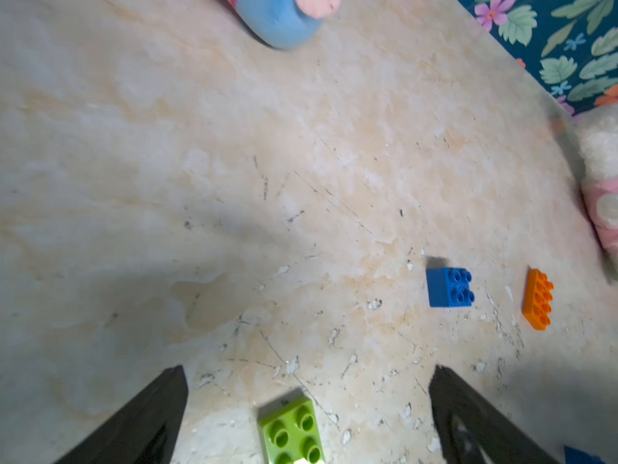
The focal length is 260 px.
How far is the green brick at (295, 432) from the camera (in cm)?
14.9
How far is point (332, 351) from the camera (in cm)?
17.8
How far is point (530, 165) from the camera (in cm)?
40.9
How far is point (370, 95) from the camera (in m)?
0.254
